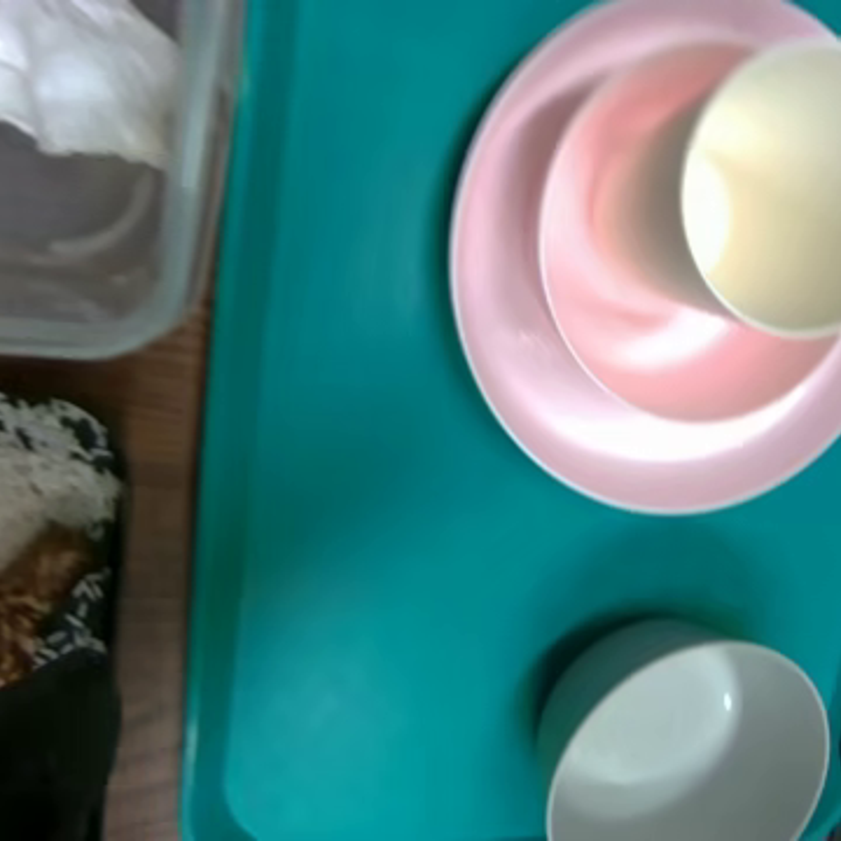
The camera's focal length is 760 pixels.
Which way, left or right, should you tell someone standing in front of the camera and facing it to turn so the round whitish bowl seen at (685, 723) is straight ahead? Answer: Left.
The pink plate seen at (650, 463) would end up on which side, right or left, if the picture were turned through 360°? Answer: Right.
